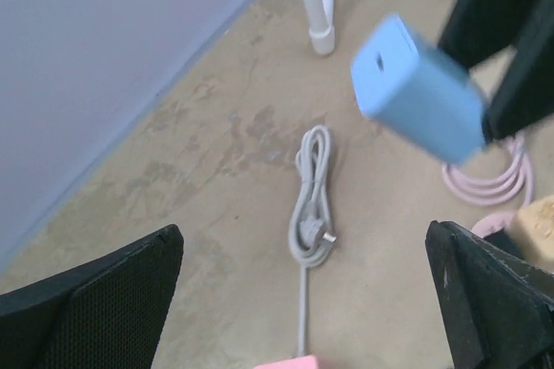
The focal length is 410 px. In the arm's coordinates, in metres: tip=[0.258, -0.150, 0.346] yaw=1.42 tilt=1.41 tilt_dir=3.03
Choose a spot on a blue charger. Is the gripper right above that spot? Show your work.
Blue charger: at (418, 95)
Spot straight below the gripper: (392, 351)
Error right in the picture ~ 0.042 m
Error up in the picture ~ 0.026 m
Picture right, in the arm's axes = (cos(yaw), sin(yaw)) = (cos(1.42), sin(1.42)) = (0.150, 0.989)
Picture up, in the arm's axes = (-sin(yaw), cos(yaw)) = (-0.989, 0.150)
Move = error right * picture right + error up * picture up = 0.042 * (0.150, 0.989) + 0.026 * (-0.989, 0.150) = (-0.019, 0.045) m
Goal = tip + move = (0.258, -0.150) + (-0.019, 0.045) = (0.239, -0.105) m
Length of the move = sqrt((-0.019)**2 + 0.045**2) = 0.049 m
Lined up (within 0.02 m)? 0.049 >= 0.02, so no
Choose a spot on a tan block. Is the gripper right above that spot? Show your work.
Tan block: at (553, 232)
Spot straight below the gripper: (392, 351)
Error right in the picture ~ 0.159 m
Error up in the picture ~ 0.084 m
Picture right, in the arm's axes = (cos(yaw), sin(yaw)) = (cos(1.42), sin(1.42)) = (0.150, 0.989)
Picture up, in the arm's axes = (-sin(yaw), cos(yaw)) = (-0.989, 0.150)
Move = error right * picture right + error up * picture up = 0.159 * (0.150, 0.989) + 0.084 * (-0.989, 0.150) = (-0.059, 0.170) m
Goal = tip + move = (0.258, -0.150) + (-0.059, 0.170) = (0.199, 0.020) m
Length of the move = sqrt((-0.059)**2 + 0.170**2) = 0.180 m
Lined up (within 0.02 m)? 0.180 >= 0.02, so no
